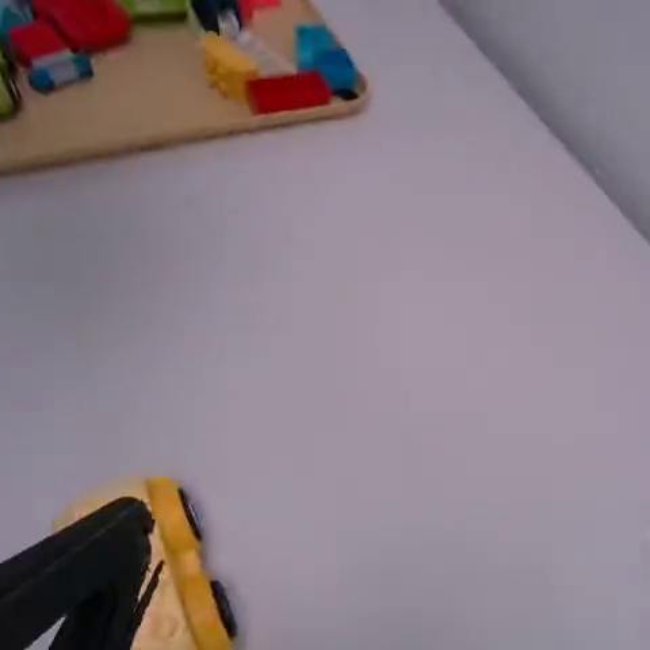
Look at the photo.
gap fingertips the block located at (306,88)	44 cm
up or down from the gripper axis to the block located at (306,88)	up
